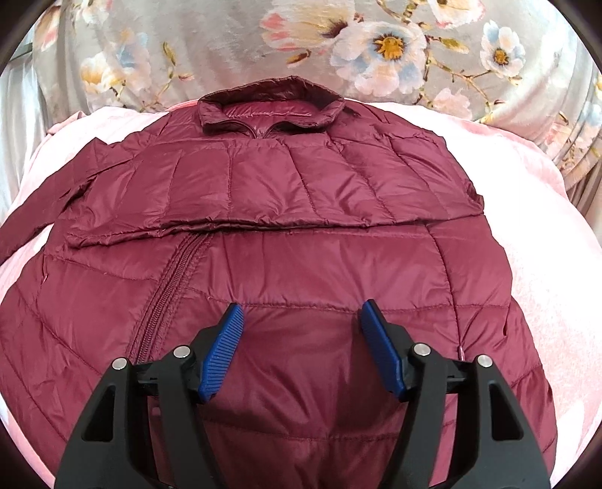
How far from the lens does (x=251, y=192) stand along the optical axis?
0.186m

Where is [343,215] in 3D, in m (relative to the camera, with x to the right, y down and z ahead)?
(0.030, -0.021, 0.162)

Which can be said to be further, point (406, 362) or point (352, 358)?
point (352, 358)

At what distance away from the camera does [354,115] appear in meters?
0.287

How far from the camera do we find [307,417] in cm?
7.7

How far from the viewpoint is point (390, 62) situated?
13.74 inches

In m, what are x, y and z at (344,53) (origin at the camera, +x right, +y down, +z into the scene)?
(0.088, -0.389, 0.344)

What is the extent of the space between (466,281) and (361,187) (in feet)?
0.383

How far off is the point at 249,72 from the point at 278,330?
0.505 metres

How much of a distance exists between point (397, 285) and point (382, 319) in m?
0.039

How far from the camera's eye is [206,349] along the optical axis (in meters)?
0.073

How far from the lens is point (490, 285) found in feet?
0.379

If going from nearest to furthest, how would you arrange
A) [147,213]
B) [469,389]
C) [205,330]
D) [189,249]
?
[469,389], [205,330], [189,249], [147,213]

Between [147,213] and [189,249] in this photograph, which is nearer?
[189,249]

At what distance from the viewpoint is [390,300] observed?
0.115 meters

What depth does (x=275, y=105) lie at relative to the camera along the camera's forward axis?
1.088 feet

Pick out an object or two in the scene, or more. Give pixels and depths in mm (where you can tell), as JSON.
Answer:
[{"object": "floral sheet", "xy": [376, 45]}, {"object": "pink blanket", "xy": [546, 271]}, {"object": "maroon puffer jacket", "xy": [286, 233], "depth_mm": 153}]

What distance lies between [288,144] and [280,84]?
16.7 cm
